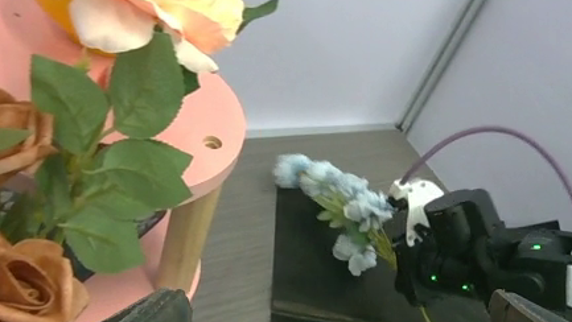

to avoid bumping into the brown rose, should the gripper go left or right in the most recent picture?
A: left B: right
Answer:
B
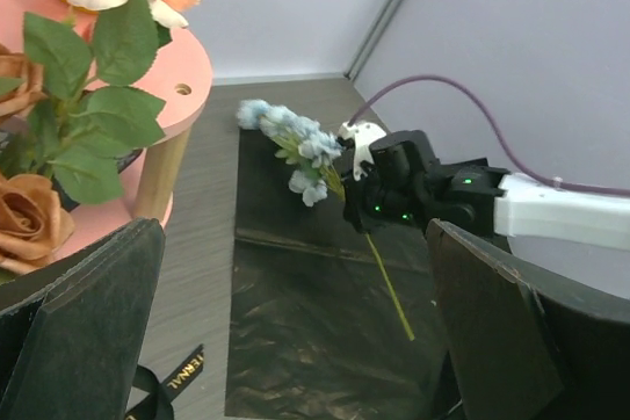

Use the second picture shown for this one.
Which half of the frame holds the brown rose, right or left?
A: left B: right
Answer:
A
